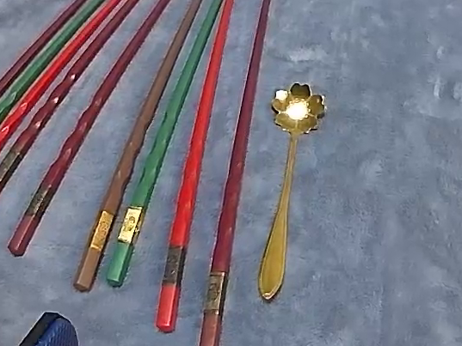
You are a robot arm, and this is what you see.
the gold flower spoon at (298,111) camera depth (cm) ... 29.4
